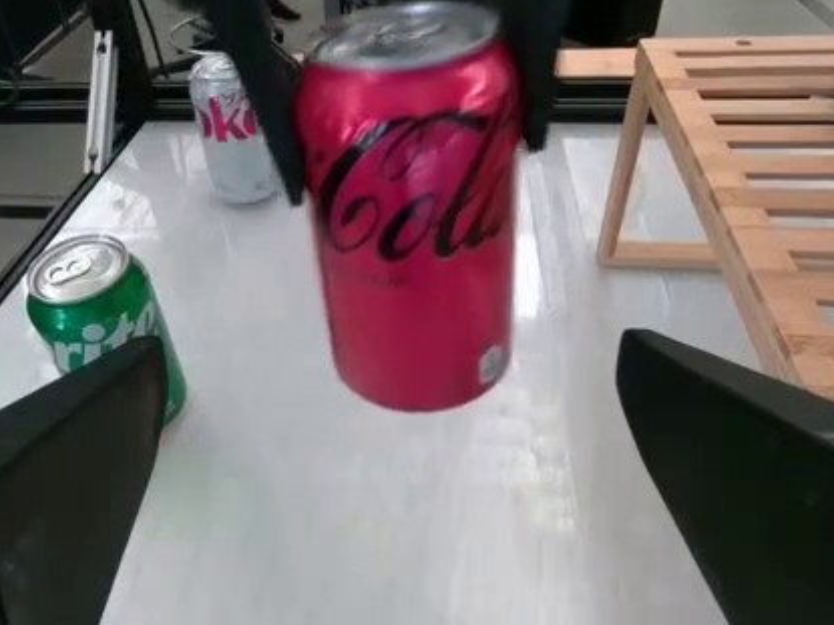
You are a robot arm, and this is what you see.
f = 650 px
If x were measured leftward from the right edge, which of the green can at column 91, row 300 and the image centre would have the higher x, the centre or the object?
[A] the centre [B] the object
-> B
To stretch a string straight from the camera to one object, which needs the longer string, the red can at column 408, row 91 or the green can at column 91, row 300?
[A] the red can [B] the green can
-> B
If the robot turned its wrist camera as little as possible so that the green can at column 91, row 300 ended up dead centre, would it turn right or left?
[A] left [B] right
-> A
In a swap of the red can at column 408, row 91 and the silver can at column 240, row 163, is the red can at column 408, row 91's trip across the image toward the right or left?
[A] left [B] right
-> A
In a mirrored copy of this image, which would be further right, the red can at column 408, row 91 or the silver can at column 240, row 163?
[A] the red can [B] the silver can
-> B
